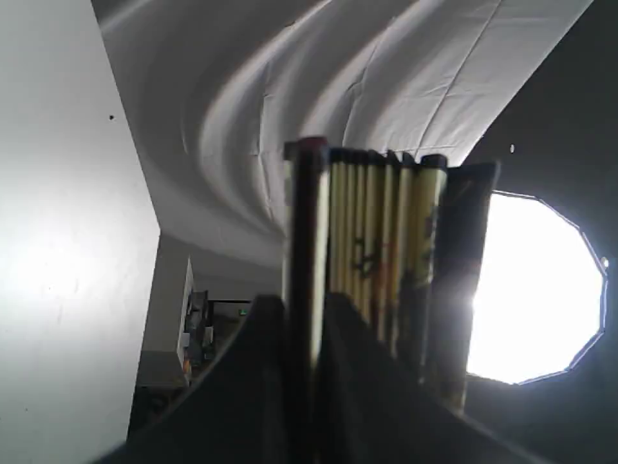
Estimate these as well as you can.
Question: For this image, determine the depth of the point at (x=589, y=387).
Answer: I'd say 3.72 m.

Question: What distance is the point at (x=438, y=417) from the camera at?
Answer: Close to 0.07 m.

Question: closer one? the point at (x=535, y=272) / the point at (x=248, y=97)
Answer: That's the point at (x=248, y=97).

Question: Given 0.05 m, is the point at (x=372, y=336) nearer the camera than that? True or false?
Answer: false

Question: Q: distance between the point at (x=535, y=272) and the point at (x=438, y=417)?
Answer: They're about 3.20 m apart.

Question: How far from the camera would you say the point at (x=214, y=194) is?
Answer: About 2.02 m from the camera.

